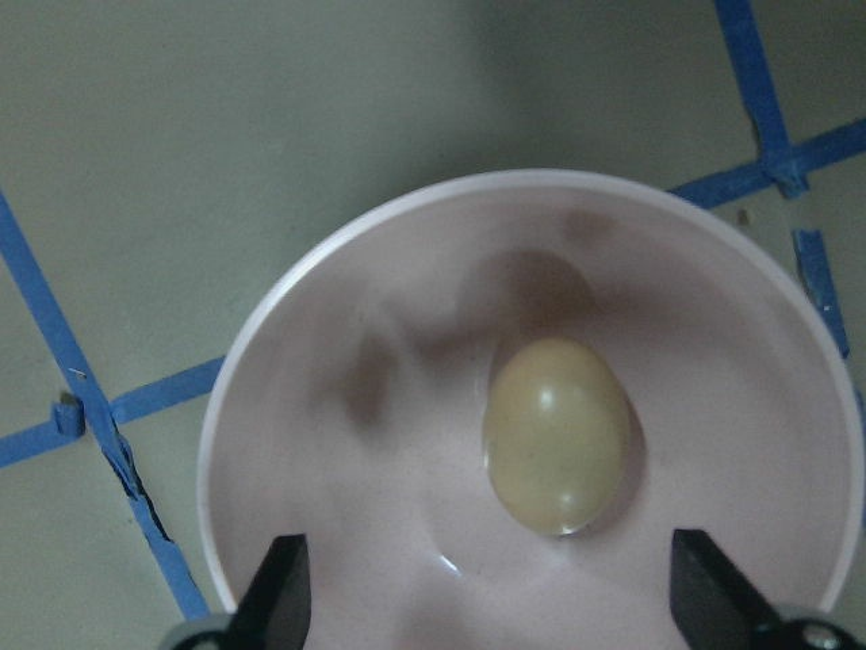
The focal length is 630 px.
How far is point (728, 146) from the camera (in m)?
0.193
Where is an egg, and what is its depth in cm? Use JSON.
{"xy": [558, 427], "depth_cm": 17.0}
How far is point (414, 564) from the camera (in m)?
0.200
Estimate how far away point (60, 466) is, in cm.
21.9
